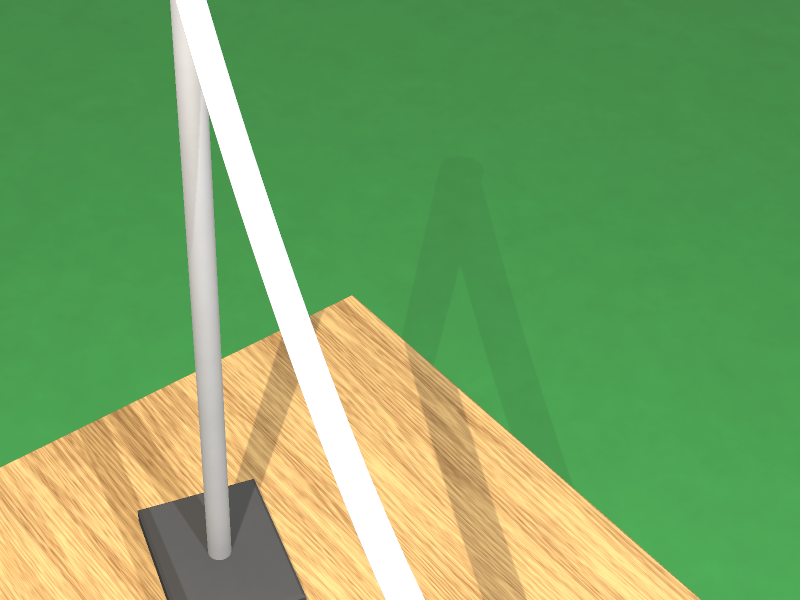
### Estimate, in the real 3D scene, the distance from pixel 434,246 to pixel 428,58. In meters, please. A rough figure will do.
0.6 m

### Estimate, in the real 3D scene, the distance from pixel 666,133 to pixel 323,333. In meters, please. A rough figure will do.
1.7 m

### Estimate, in the real 3D scene, the distance from pixel 518,123 to pixel 595,21. In meters, please. A rough figure will do.
0.4 m

### Please report the distance between the lens and pixel 197,571. In meters, please. A rough figure will do.
0.9 m

